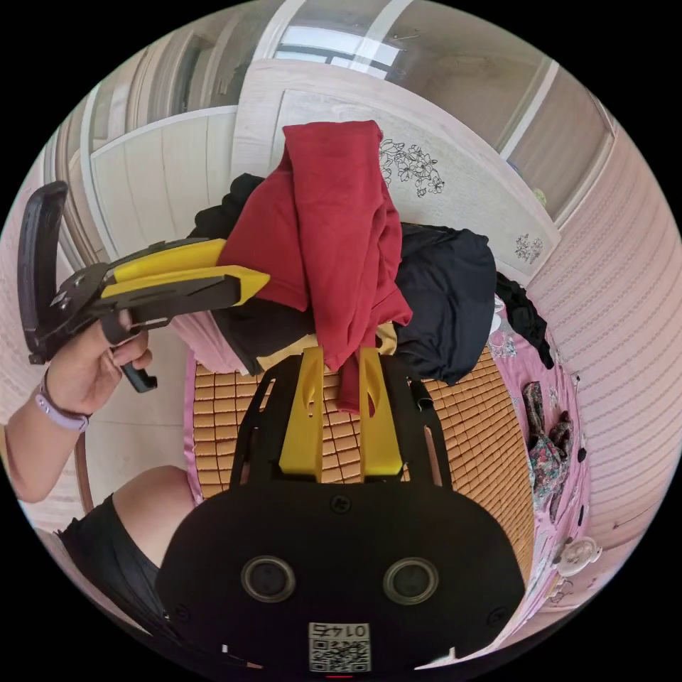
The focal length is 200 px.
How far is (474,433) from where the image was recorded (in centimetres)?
40.8

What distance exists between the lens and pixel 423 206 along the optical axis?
22.22 inches

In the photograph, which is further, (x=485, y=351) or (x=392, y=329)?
(x=485, y=351)

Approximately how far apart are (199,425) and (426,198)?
884mm

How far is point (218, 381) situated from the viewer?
32.7 centimetres

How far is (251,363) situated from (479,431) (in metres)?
0.544

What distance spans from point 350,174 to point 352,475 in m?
0.426

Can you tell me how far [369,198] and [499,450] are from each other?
2.134ft

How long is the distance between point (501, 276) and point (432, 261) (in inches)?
34.96

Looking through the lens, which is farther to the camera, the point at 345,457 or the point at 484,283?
the point at 484,283

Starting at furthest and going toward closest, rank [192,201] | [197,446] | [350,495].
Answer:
[192,201], [197,446], [350,495]

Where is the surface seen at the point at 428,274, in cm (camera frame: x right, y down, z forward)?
(18.4, -15.4, 38.0)

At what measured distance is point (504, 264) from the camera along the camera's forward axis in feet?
2.845

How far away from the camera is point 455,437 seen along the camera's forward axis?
0.388 meters

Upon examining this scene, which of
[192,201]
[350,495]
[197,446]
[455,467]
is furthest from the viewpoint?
[192,201]

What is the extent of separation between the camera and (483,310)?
41.3 cm

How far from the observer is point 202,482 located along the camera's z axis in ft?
0.784

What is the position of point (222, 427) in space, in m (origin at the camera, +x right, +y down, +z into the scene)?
(-0.204, 0.136, 0.293)

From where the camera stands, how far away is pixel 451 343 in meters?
0.435

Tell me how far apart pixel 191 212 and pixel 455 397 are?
1.066 m

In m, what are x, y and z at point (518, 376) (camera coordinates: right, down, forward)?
(0.693, 0.112, 0.591)

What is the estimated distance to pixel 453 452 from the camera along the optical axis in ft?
1.209

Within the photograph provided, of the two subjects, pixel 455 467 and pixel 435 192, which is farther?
pixel 435 192
